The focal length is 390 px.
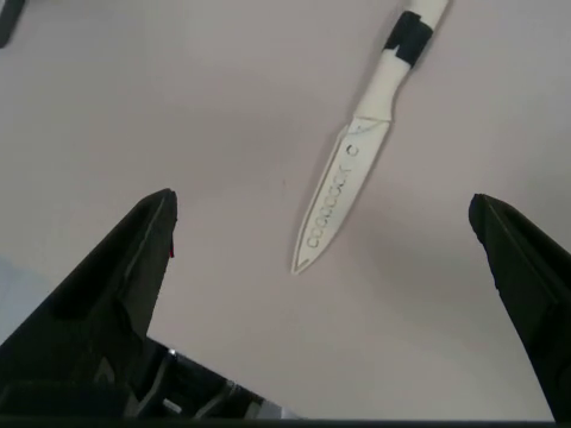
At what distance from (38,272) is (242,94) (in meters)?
0.201

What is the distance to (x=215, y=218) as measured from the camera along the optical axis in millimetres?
274

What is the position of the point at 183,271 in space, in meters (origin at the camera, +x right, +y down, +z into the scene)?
(-0.071, 0.040, 0.276)

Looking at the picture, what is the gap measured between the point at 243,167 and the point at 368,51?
0.116 meters

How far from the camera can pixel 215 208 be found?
27.4 cm

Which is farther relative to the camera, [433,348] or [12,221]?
[12,221]

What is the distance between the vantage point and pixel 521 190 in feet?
0.790

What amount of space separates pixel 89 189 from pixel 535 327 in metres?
0.290

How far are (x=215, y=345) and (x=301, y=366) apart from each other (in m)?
0.060

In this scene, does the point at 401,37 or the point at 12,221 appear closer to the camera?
the point at 401,37

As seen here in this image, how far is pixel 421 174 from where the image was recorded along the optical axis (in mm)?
252

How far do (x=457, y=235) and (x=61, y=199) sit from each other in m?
0.283

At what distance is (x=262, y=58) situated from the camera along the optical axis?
0.905 ft

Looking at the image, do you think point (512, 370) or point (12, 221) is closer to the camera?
point (512, 370)

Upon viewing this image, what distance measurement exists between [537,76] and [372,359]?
21.1cm

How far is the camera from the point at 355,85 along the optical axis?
0.865 feet

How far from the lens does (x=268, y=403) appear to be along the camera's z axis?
10.32 inches

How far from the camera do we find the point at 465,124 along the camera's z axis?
0.249m

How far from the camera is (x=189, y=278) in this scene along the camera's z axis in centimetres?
27.5

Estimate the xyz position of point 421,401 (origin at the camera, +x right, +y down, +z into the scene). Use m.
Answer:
(0.086, 0.119, 0.243)

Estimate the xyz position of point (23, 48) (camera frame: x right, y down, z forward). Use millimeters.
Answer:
(-205, -130, 309)
